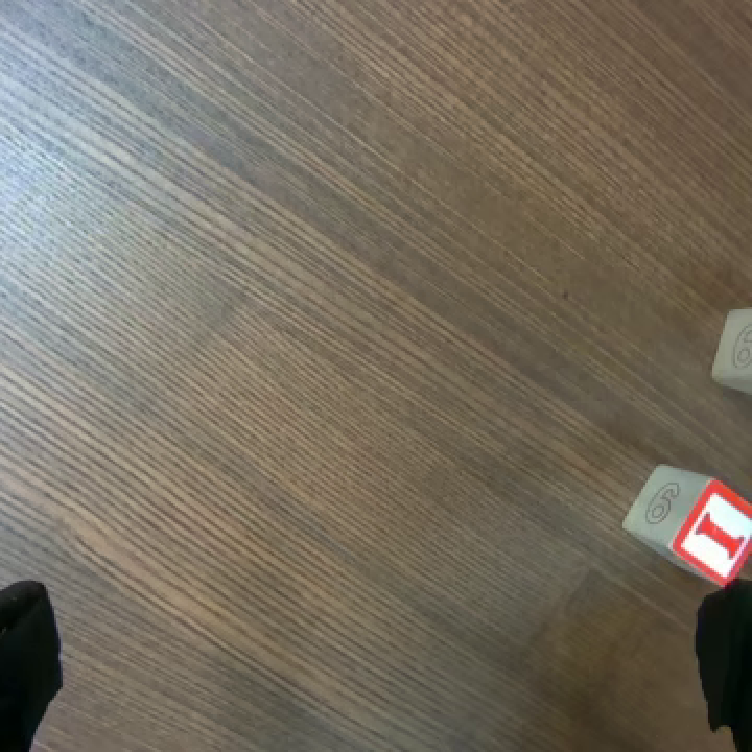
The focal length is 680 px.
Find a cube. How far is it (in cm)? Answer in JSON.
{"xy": [696, 523], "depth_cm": 23.5}
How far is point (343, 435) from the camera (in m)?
0.24
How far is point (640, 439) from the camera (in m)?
0.26
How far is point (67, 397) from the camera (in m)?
0.22
